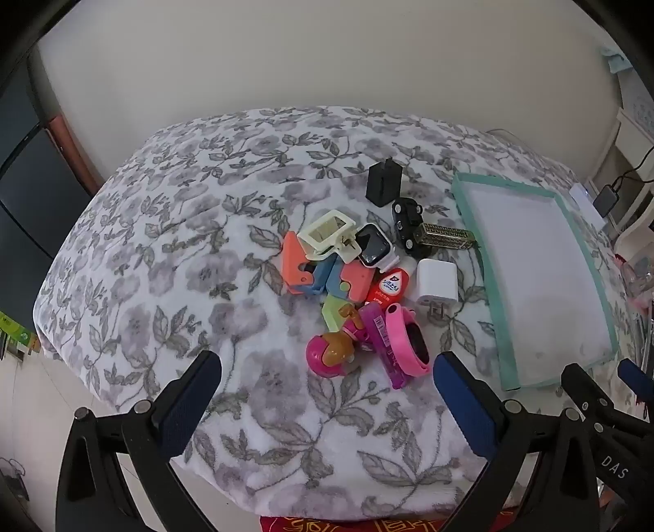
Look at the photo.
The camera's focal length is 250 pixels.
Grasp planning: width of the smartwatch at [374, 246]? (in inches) I'd estimate 1.3 inches.
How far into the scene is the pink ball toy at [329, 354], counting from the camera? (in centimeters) 19.1 centimeters, roughly.
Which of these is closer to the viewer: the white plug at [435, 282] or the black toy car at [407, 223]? Closer: the white plug
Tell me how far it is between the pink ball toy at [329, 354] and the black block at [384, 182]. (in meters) It's about 0.211 meters.
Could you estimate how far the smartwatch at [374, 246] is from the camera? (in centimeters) Its depth is about 23.8 centimeters.
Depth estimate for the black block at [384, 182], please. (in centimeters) It's about 28.4 centimeters away.
